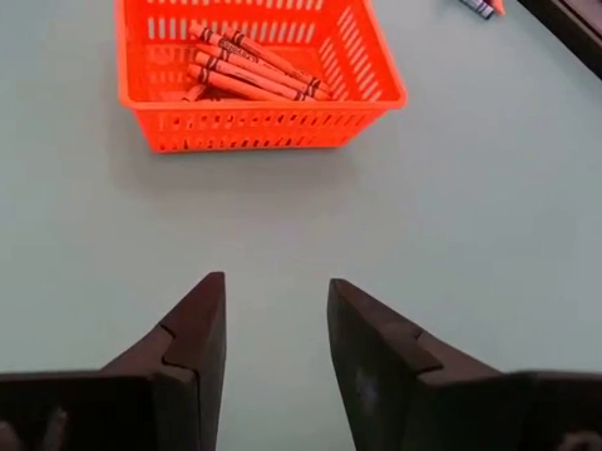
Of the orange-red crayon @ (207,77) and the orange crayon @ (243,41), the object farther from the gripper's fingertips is the orange crayon.
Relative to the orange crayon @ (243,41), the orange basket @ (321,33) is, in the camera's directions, 2.1 inches right, 0.6 inches up and 0.7 inches forward.
